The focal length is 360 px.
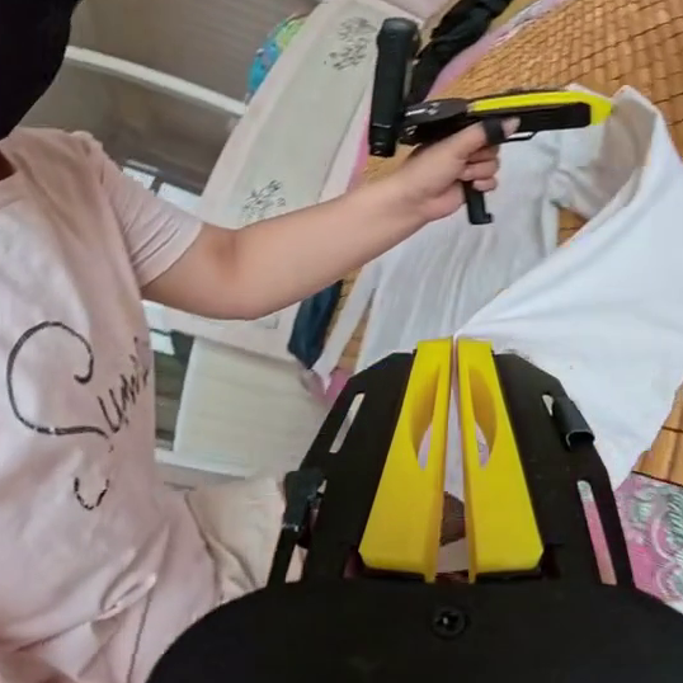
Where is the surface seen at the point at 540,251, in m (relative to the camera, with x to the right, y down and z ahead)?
(0.218, -0.103, 0.347)

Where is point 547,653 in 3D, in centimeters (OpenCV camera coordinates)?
(2.5, 4.5, 3.3)

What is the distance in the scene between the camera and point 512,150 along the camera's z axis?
426 mm

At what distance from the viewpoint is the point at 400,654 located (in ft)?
0.130

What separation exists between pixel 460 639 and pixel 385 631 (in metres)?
0.011

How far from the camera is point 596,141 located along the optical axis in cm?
28.6

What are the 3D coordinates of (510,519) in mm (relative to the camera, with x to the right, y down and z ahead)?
(30, 35, 58)

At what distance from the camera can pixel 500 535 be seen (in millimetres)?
56

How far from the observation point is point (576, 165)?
30.9 cm

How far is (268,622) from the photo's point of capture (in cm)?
4.8

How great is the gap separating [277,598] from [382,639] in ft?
0.061

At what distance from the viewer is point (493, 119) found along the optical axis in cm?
22.8

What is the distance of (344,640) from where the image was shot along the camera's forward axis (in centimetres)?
4.3

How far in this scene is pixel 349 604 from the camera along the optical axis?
0.048m
